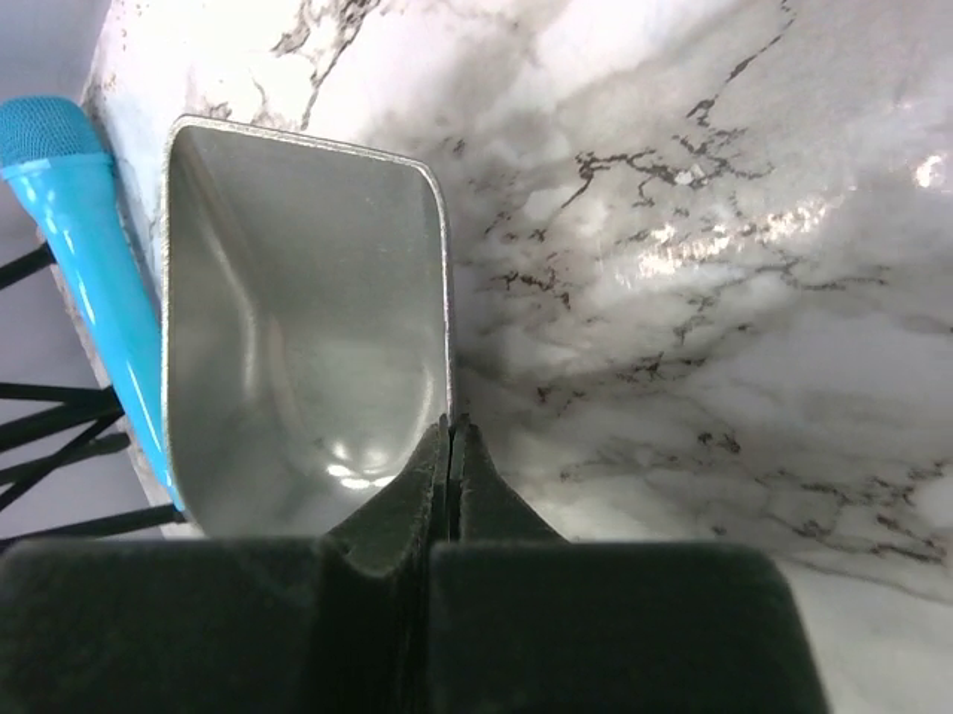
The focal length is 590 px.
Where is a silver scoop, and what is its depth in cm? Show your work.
Pixel: (298, 298)
Endpoints: (165, 327), (448, 322)
Size in the image = √((448 - 165)² + (327 - 322)²) = 283 px
Physical size ≈ 6.6 cm
Distance = focal length × physical size / size in the image = 590 × 6.6 / 283 = 13.8 cm
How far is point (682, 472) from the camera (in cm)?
12.4
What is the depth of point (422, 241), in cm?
13.1
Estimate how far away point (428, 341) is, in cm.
15.6
